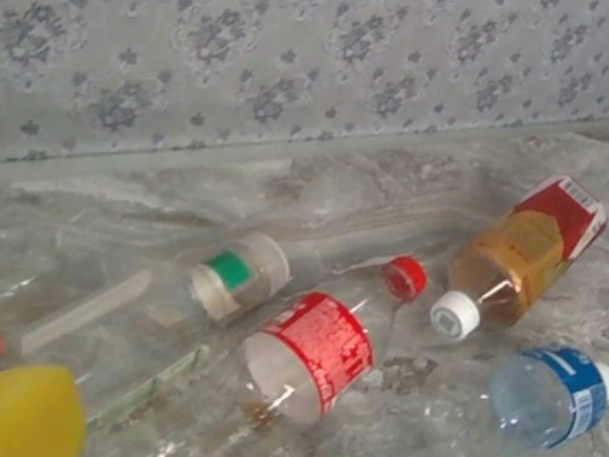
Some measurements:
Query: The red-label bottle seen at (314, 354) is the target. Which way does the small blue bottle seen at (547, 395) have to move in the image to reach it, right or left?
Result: left
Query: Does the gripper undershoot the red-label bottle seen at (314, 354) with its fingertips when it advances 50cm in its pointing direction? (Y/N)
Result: N
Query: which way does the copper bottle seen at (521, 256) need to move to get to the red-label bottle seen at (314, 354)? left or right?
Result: left
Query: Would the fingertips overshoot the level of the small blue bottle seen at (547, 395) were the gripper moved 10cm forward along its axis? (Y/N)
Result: N
